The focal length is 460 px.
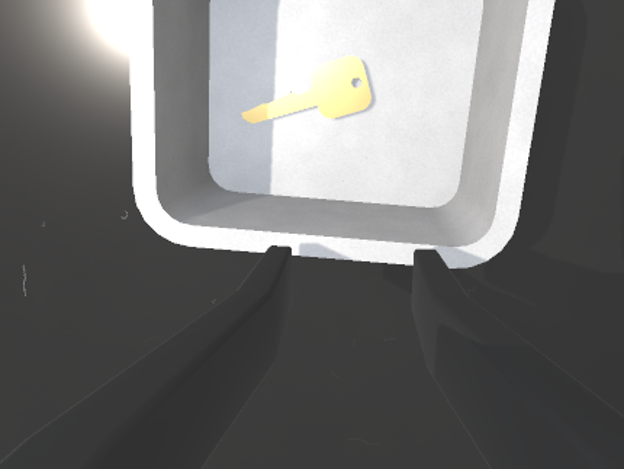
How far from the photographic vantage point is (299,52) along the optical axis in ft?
0.57

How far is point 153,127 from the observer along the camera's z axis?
0.449ft

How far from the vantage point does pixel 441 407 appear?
217 millimetres

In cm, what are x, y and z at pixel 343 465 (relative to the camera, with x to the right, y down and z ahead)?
(1.6, 11.2, 23.2)

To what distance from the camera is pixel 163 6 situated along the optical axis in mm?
133

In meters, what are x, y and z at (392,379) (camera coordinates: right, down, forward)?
(0.038, 0.067, 0.216)

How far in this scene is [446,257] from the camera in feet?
0.46

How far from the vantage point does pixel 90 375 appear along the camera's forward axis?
230mm

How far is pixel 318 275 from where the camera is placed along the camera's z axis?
0.20 m

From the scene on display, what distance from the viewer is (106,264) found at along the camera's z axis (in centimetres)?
21.2

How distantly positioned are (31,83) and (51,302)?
0.320ft
